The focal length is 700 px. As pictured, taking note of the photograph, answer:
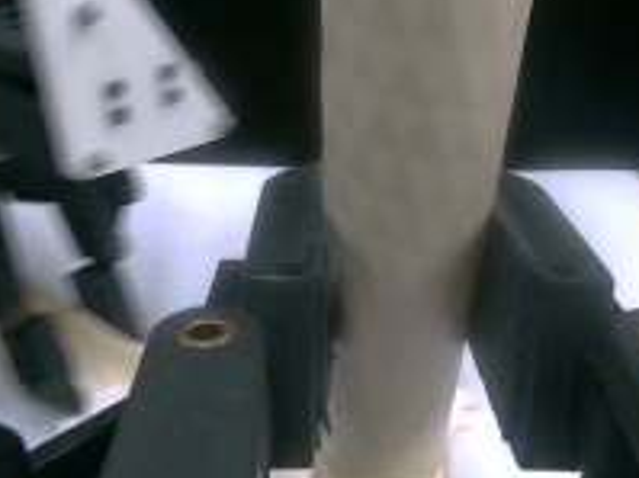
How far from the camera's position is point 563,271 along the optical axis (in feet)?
0.252

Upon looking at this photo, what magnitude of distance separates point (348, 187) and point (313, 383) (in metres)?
0.024

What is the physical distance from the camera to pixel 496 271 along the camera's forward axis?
8.7 cm

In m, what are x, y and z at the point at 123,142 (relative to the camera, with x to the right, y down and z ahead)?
(-0.053, -0.026, 0.191)

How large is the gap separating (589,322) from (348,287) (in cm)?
3.1

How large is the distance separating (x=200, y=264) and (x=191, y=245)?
16 mm

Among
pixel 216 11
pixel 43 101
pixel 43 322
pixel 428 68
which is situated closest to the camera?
pixel 428 68

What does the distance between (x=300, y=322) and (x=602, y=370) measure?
0.107 ft

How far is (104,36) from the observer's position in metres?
0.182

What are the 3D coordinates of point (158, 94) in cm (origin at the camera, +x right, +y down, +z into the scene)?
(-4.5, -4.1, 19.6)

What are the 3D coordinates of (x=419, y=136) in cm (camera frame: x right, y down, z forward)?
(1.1, -1.2, 7.7)

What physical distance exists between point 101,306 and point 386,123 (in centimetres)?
20.9

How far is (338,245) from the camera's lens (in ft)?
0.302

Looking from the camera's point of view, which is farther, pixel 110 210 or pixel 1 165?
pixel 110 210

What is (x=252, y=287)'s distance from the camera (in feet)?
0.253

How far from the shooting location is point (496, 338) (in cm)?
8.7

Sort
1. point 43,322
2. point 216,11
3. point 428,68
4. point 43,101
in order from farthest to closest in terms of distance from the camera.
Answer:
point 216,11, point 43,322, point 43,101, point 428,68

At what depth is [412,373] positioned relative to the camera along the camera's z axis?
100mm

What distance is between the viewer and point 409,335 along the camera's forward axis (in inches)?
3.75

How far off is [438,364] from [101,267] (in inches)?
7.53

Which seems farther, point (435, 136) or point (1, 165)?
point (1, 165)

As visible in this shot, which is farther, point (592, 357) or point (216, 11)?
point (216, 11)

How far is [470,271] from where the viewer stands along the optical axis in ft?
0.304
